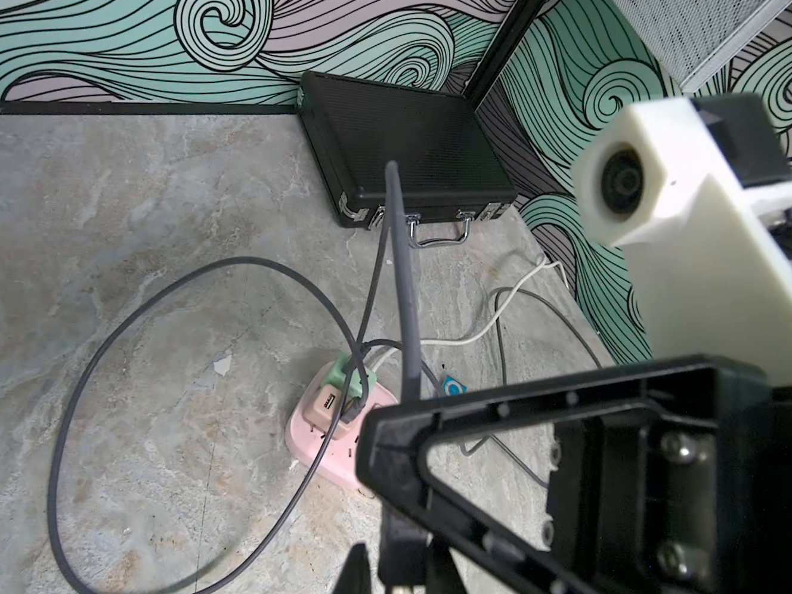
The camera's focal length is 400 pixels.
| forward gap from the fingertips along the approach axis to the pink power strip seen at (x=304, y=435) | 22.3 centimetres |
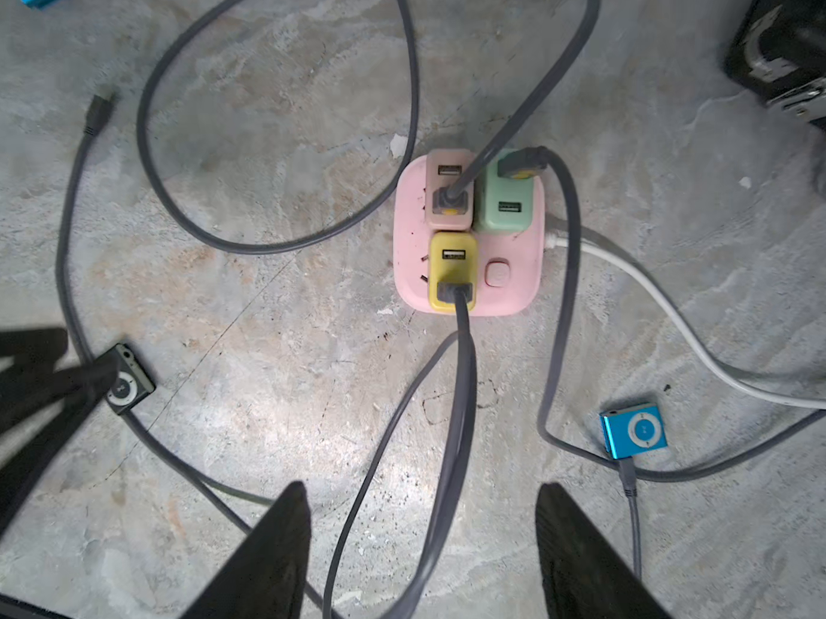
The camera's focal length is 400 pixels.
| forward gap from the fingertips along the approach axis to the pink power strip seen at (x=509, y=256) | 17.9 centimetres |
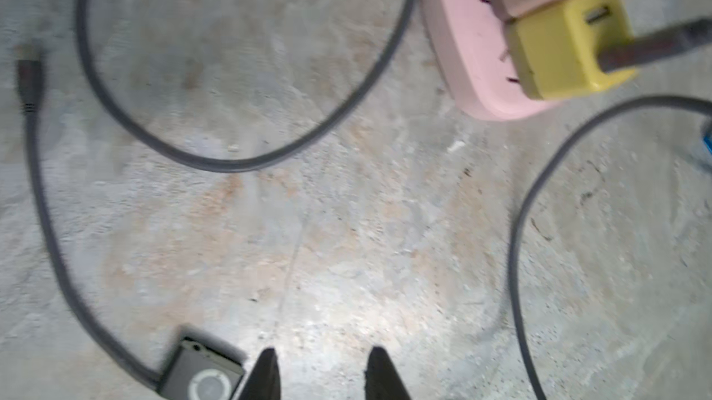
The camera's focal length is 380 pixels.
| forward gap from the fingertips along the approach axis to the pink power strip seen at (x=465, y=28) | 14.1 centimetres |
